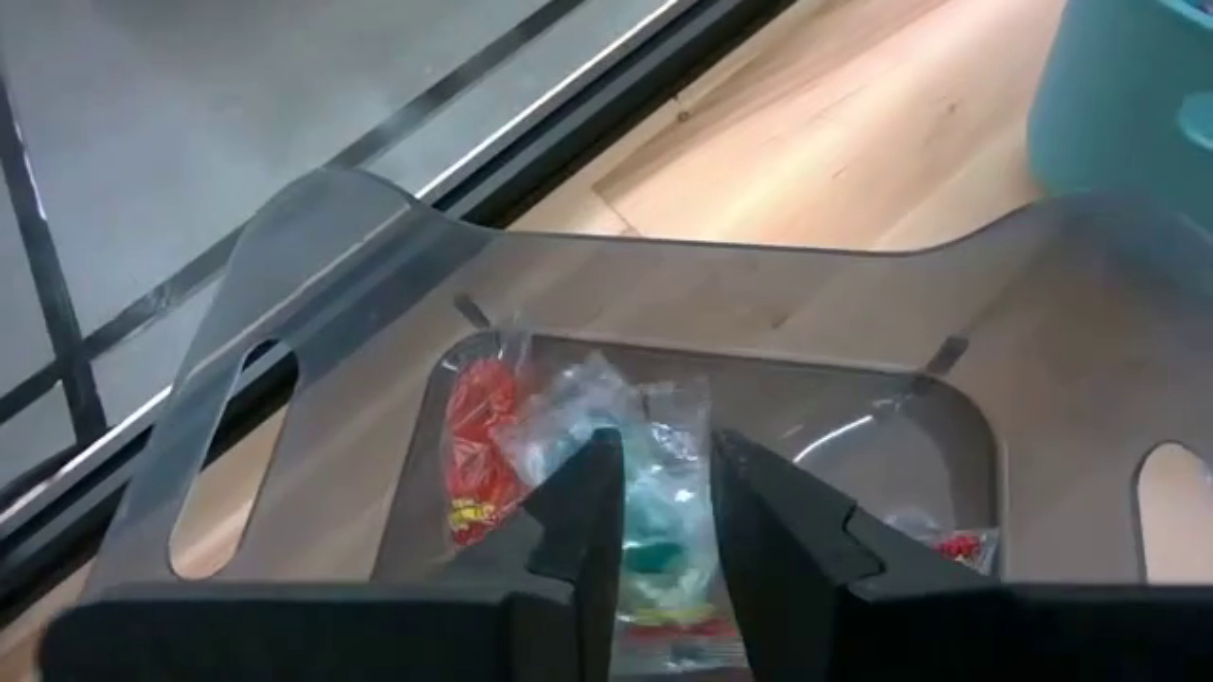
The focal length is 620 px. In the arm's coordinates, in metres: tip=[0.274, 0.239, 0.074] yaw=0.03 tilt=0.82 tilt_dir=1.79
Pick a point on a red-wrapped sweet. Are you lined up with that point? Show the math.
Red-wrapped sweet: at (482, 440)
Going straight down, the gripper lands at: (690, 503)
Error right in the image ≈ -0.062 m
Error up in the image ≈ 0.025 m
Image right, in the arm's axes = (cos(yaw), sin(yaw)) = (cos(0.03), sin(0.03)) = (1.000, 0.030)
Image up, in the arm's axes = (-sin(yaw), cos(yaw)) = (-0.030, 1.000)
Move = error right × image right + error up × image up = -0.062 × (1.000, 0.030) + 0.025 × (-0.030, 1.000) = (-0.063, 0.023) m
Goal = tip + move = (0.274, 0.239) + (-0.063, 0.023) = (0.211, 0.262) m
Distance to move = √((-0.063)² + 0.023²) = 0.067 m
Lined up (within 0.02 m)? 0.067 ≥ 0.02, so no
